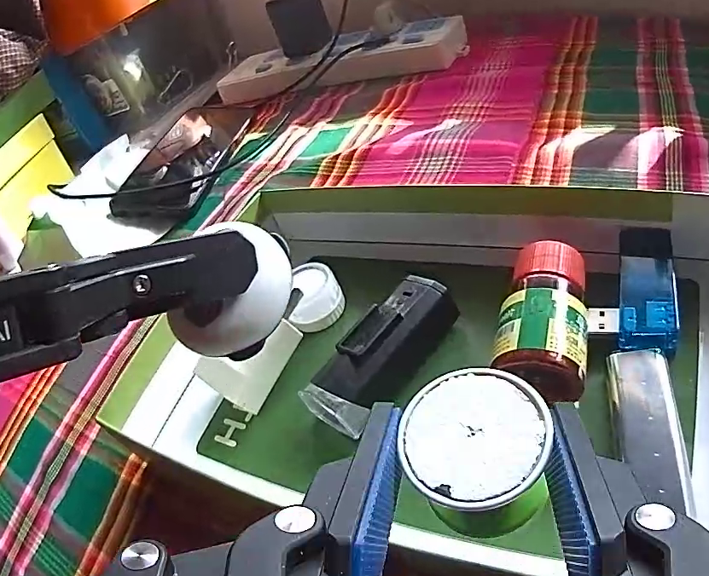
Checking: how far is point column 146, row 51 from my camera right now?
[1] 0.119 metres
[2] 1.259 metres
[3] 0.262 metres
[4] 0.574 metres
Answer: [4]
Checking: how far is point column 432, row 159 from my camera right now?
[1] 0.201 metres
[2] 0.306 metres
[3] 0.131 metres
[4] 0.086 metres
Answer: [2]
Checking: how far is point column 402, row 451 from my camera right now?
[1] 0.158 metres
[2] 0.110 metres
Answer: [2]
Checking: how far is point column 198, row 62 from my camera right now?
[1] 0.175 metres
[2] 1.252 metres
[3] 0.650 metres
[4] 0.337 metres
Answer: [3]
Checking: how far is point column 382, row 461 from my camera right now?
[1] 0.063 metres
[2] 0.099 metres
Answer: [2]
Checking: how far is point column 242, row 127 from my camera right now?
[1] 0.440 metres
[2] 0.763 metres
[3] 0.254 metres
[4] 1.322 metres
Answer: [1]
